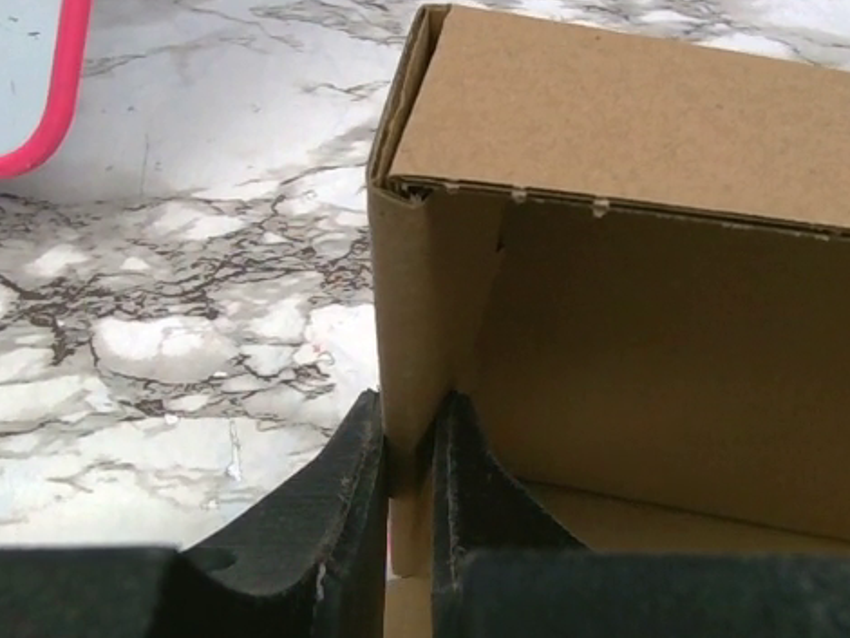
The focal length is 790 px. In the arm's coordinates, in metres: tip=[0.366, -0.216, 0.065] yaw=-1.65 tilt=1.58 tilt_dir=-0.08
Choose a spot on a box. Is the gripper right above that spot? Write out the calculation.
Box: at (644, 264)
Spot straight below the gripper: (414, 409)
Gap right in the image ≈ 0.040 m
Gap up in the image ≈ 0.016 m
Image right, in the arm's axes = (cos(yaw), sin(yaw)) = (cos(-1.65), sin(-1.65)) = (-0.079, -0.997)
Image up, in the arm's axes = (-sin(yaw), cos(yaw)) = (0.997, -0.079)
Move = gap right * image right + gap up * image up = 0.040 * (-0.079, -0.997) + 0.016 * (0.997, -0.079) = (0.013, -0.041) m
Target = tip + move = (0.366, -0.216) + (0.013, -0.041) = (0.379, -0.257) m
Length of the move = sqrt(0.013^2 + (-0.041)^2) = 0.043 m
Lined up (within 0.02 m)? 0.043 >= 0.02, so no
